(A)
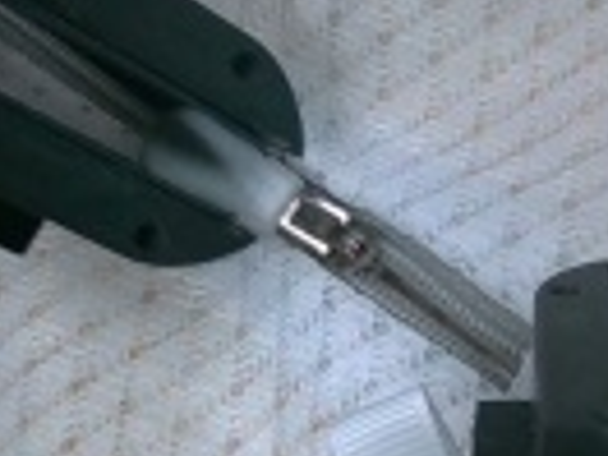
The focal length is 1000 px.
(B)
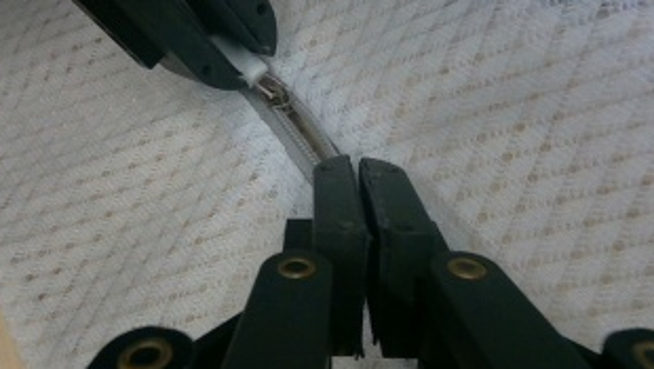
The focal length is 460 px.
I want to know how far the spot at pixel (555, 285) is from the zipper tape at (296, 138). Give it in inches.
2.6
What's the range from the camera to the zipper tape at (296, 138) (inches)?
4.2
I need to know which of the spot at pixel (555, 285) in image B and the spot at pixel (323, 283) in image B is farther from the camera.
spot at pixel (555, 285) in image B
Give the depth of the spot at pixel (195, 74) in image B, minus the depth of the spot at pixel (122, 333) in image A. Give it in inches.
-1.0
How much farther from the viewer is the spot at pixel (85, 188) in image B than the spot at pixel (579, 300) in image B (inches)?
1.2
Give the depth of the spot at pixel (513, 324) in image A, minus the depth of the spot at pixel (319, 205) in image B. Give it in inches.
1.2
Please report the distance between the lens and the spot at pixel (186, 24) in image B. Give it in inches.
3.9
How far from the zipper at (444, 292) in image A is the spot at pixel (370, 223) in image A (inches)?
0.5
